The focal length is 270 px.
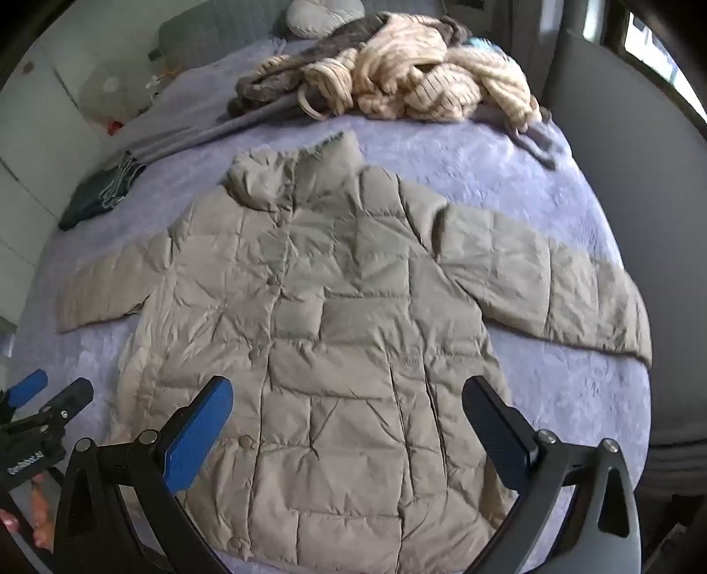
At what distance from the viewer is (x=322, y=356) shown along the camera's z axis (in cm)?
30.8

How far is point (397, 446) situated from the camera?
25.7 cm

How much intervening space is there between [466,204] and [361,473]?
1.299 feet

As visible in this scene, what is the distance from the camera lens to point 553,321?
28.4 cm

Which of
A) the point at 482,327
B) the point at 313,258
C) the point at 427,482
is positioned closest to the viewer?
the point at 427,482

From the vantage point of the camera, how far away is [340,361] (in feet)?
0.99

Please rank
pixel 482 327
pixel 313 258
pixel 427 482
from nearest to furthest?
pixel 427 482, pixel 482 327, pixel 313 258

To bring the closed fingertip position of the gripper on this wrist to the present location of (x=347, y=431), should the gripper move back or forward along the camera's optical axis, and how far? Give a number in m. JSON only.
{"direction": "forward", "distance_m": 0.138}

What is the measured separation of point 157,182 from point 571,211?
931 mm

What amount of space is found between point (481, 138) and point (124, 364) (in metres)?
0.78

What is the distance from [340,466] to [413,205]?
1.139ft

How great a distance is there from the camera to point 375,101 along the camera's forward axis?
490mm

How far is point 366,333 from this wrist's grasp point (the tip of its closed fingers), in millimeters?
185

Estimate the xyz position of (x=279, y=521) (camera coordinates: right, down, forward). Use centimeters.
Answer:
(-7.2, 23.3, 22.3)

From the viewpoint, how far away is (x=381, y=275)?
13.47 inches

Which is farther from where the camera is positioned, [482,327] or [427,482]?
[482,327]

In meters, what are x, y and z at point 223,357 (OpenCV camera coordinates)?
(-0.157, 0.068, 0.325)

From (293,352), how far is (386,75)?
56.9cm

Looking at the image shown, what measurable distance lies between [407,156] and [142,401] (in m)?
0.61

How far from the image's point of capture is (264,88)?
18.26 inches

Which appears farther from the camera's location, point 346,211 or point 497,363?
point 346,211

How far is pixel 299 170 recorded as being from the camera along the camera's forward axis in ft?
1.32

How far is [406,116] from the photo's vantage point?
1.674 feet

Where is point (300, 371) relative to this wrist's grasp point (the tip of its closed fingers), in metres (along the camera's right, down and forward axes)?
(-0.053, 0.039, 0.173)

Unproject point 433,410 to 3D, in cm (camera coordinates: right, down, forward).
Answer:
(9.4, 11.4, 27.2)

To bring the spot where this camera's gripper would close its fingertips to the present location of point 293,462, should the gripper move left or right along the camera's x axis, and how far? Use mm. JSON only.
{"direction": "left", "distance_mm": 58}

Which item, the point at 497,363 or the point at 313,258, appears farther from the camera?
the point at 313,258
